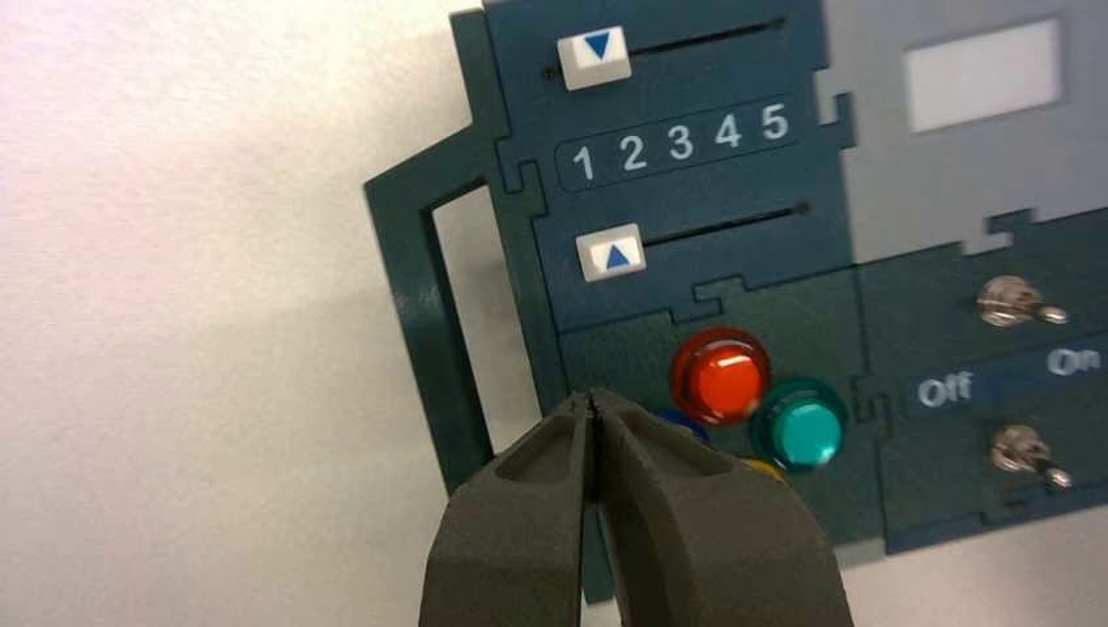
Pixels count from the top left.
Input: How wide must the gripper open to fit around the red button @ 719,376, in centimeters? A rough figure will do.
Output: 3
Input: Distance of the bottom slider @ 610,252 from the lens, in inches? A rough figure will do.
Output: 7
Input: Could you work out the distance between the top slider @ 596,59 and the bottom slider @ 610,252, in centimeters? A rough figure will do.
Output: 5
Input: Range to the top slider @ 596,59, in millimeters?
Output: 154
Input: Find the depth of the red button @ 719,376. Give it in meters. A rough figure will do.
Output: 0.18
